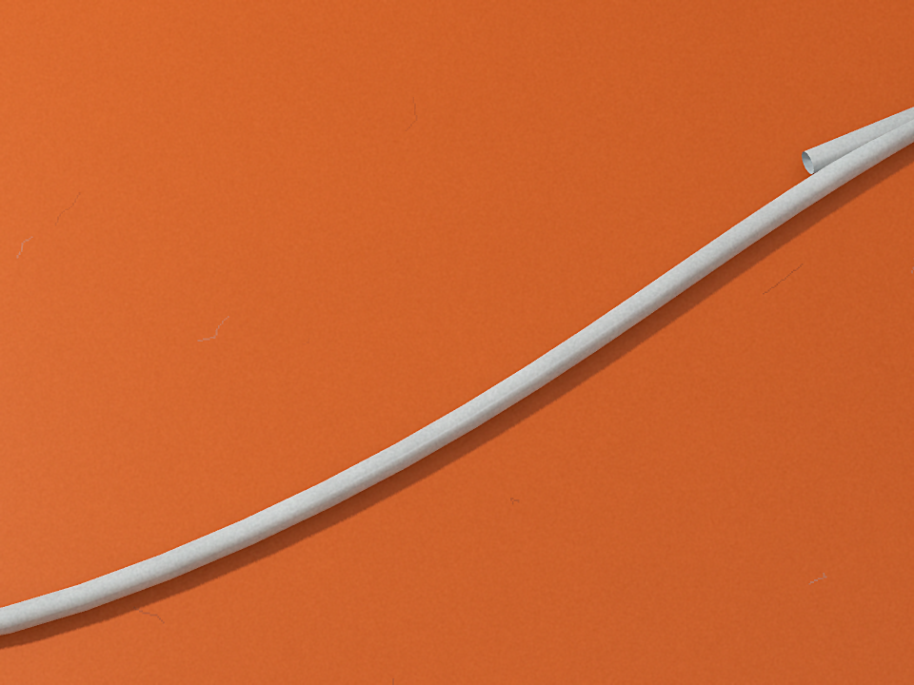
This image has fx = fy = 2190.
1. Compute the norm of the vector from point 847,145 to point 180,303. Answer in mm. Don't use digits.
One hundred seventy-six millimetres.
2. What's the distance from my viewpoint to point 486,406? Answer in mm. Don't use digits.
Five hundred thirty-four millimetres.
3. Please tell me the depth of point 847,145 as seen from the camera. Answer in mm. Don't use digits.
Five hundred sixty-five millimetres.
